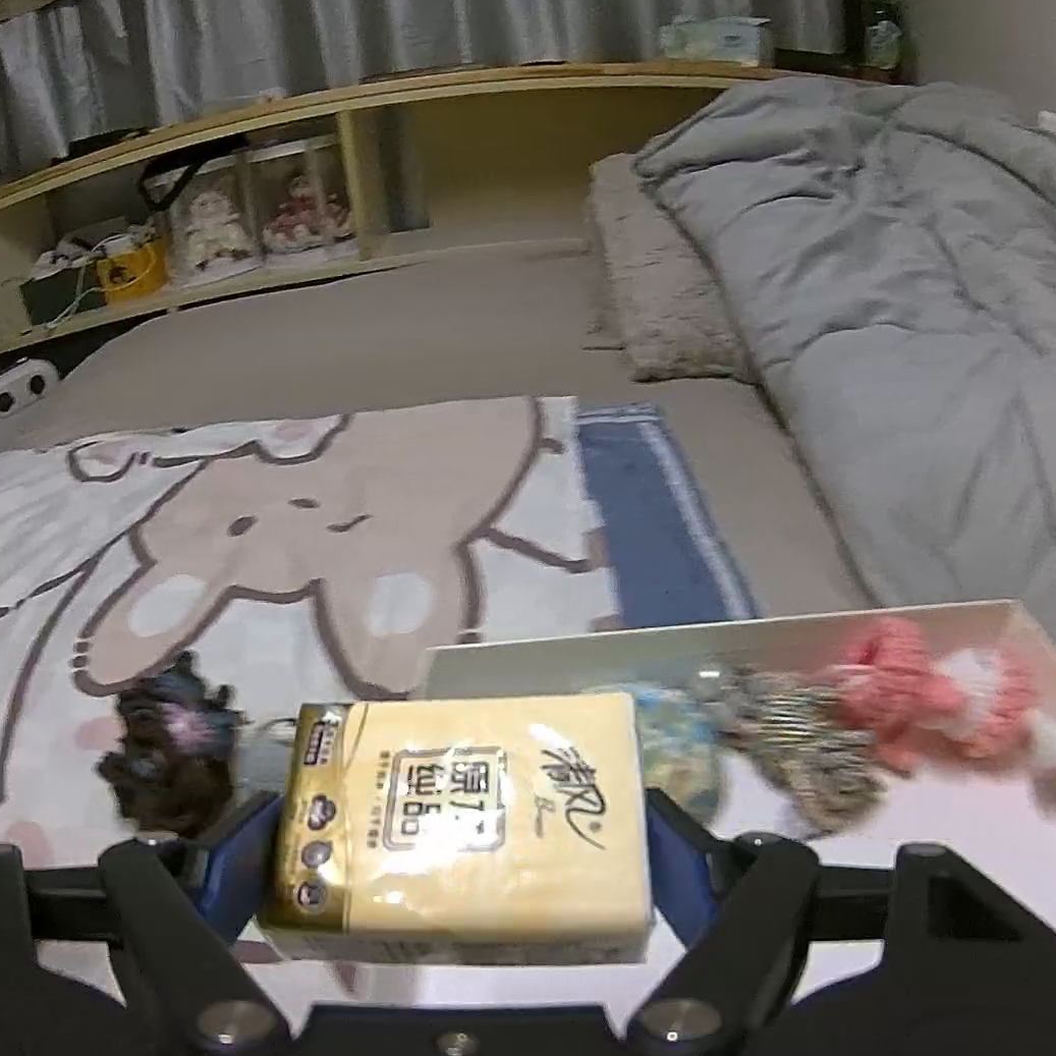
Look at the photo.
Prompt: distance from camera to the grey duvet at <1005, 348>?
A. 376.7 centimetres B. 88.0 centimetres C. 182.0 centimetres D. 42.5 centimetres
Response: D

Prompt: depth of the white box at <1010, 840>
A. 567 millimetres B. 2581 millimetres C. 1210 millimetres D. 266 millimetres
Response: D

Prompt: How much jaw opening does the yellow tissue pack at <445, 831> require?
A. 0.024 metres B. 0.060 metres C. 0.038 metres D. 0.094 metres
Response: B

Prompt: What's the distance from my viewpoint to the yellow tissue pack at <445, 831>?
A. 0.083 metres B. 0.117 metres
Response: B

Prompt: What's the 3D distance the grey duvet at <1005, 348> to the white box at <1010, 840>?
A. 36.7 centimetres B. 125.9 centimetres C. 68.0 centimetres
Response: A

